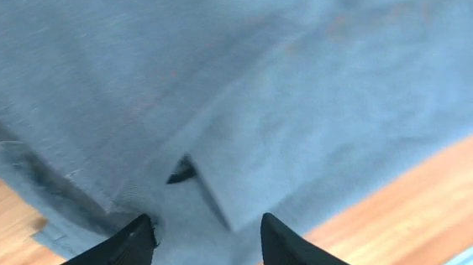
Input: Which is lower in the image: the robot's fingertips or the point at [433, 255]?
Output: The point at [433, 255]
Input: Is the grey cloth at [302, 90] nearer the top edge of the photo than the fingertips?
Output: Yes
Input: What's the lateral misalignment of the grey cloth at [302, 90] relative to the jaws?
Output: Right 5.5 centimetres
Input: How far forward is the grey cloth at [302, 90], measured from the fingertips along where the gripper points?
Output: ~8.5 centimetres
